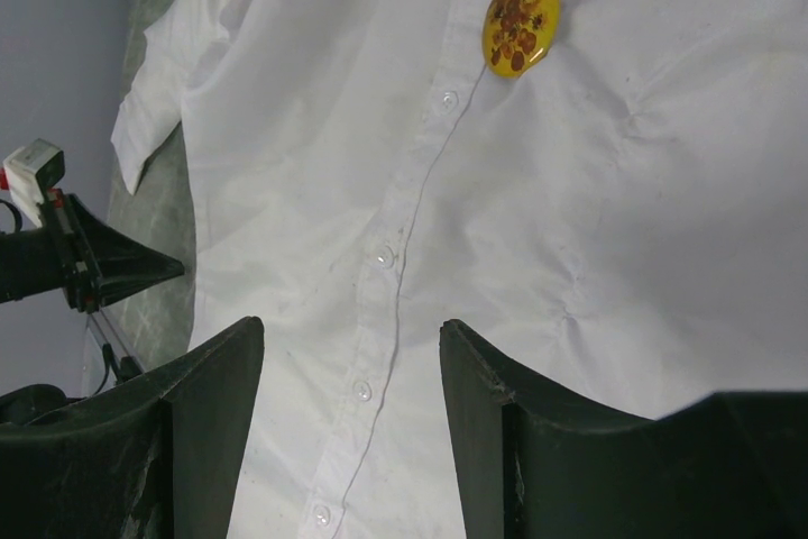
### Compute the lateral displacement of the fabric near x=580, y=207 from the center of the fingertips. [cm]
right 9.2

### Depth to the fabric near x=580, y=207, please. [cm]
20.0

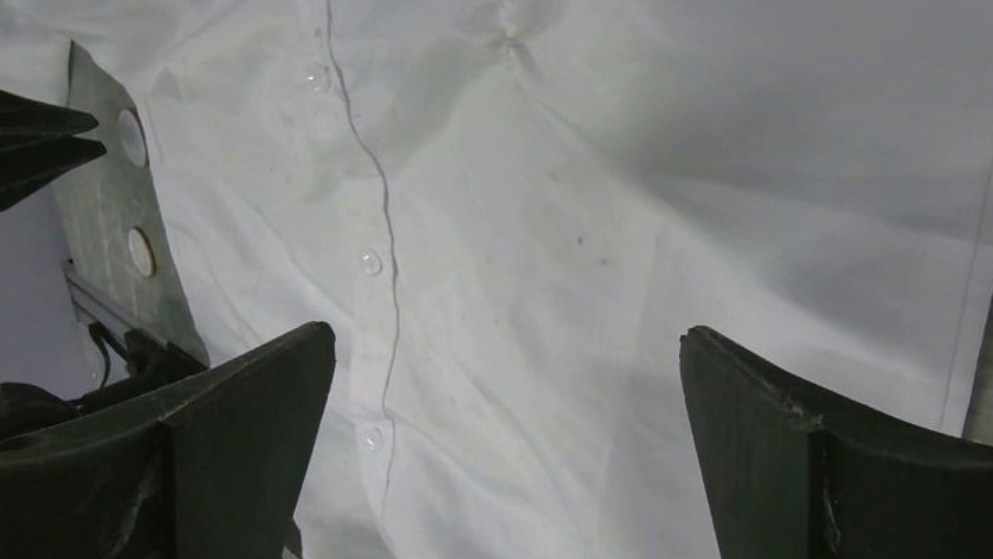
### Compute the lateral displacement of the fabric near x=538, y=146 from the center of the fingertips. [cm]
right 0.8

### Depth to the fabric near x=538, y=146, please. [cm]
19.3

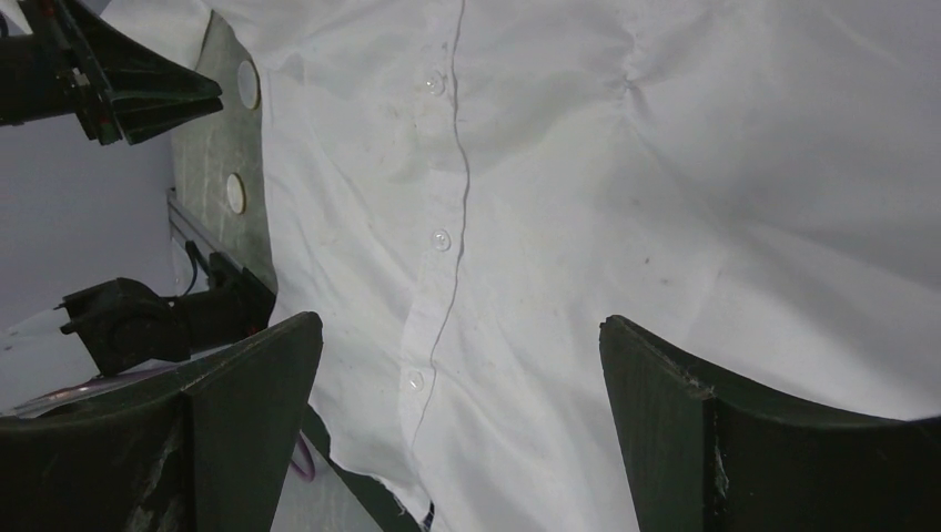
### Compute the lateral displacement of the white button-front shirt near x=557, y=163 from the center of the fingertips. [cm]
right 3.8

### Depth to the white button-front shirt, please. [cm]
20.3

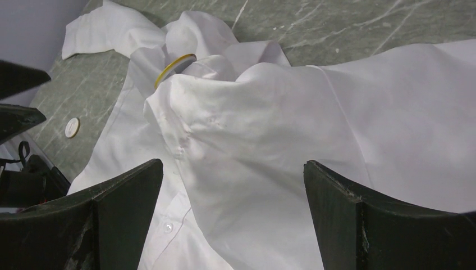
### Compute the lateral displacement of the fabric near x=250, y=115 from the center of the fingertips. [cm]
right 1.0

### Depth to the fabric near x=250, y=115, please. [cm]
14.3

